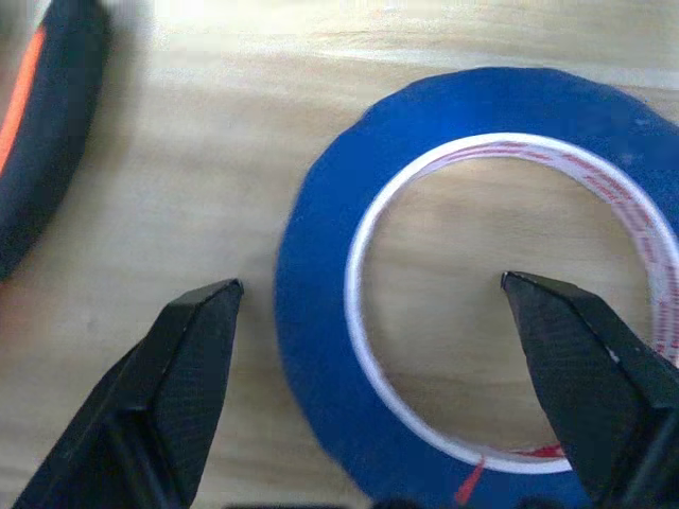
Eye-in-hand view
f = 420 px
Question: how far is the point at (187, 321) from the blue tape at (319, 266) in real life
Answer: Taking depth into account, the blue tape at (319, 266) and the point at (187, 321) are 37 mm apart.

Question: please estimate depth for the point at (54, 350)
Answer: The camera is separated from the point at (54, 350) by 105 mm.

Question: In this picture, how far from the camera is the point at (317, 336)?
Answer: The point at (317, 336) appears at a camera distance of 98 mm.

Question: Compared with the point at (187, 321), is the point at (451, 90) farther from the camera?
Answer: Yes

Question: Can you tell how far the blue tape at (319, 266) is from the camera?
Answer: The distance between the lens and the blue tape at (319, 266) is 101 mm.

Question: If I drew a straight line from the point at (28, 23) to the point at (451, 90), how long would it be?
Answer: Straight-line distance, the point at (28, 23) to the point at (451, 90): 121 mm.

